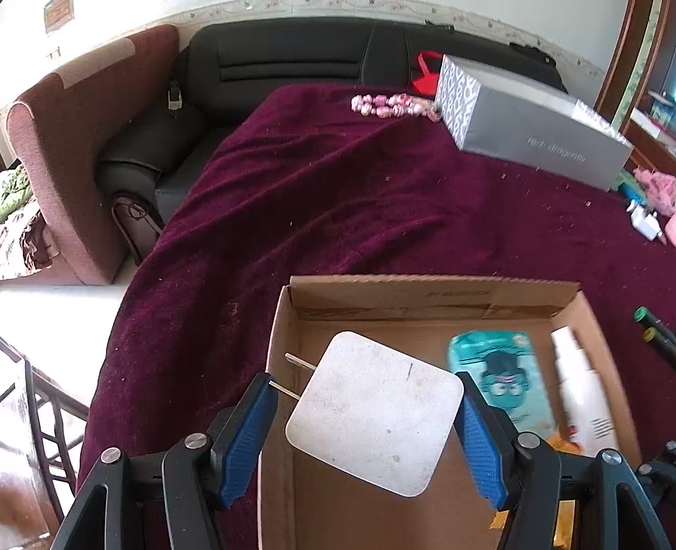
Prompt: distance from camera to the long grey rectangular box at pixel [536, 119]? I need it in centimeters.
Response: Roughly 29.2 centimeters.

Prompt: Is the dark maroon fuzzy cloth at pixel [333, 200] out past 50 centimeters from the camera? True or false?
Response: false

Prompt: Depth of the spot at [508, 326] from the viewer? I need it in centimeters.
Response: The depth is 18.9 centimeters.

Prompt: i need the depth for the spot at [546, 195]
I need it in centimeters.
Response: Roughly 30.8 centimeters.

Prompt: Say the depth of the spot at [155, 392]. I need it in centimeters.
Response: Maybe 14.3 centimeters.

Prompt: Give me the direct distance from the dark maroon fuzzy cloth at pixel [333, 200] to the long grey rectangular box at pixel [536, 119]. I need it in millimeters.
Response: About 279 millimeters apart.

